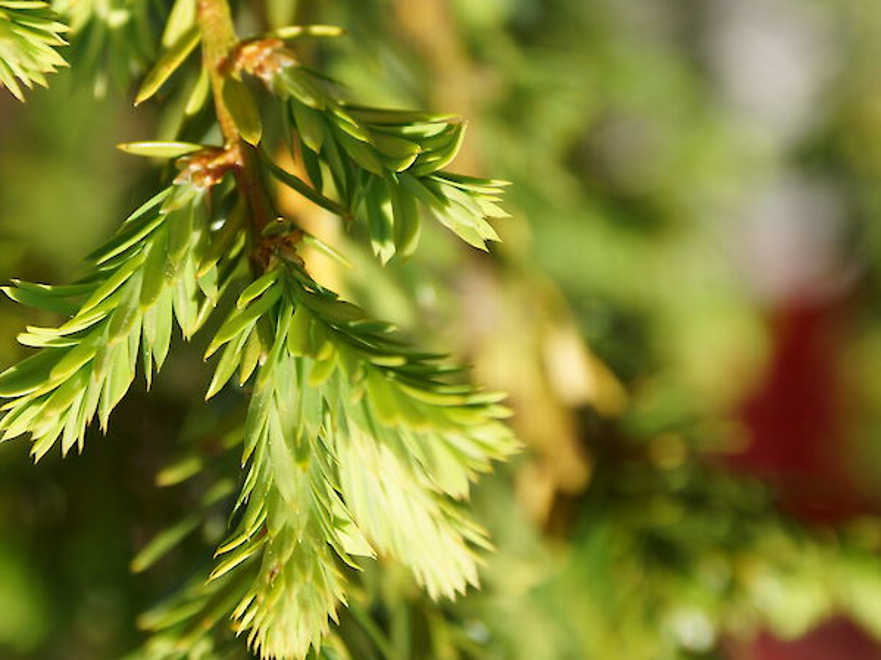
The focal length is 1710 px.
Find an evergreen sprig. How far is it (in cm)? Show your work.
Pixel: (344, 459)
Opposite edges: (321, 641), (331, 293)
Span in pixels = √((331 − 321)² + (641 − 293)²) = 348 px
Actual span ≈ 3.8 cm
Distance from the camera = focal length × actual span / span in pixels = 1710 × 3.8 / 348 = 18.7 cm
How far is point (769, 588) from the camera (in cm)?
22.9
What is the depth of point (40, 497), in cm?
27.5
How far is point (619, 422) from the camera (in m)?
0.254
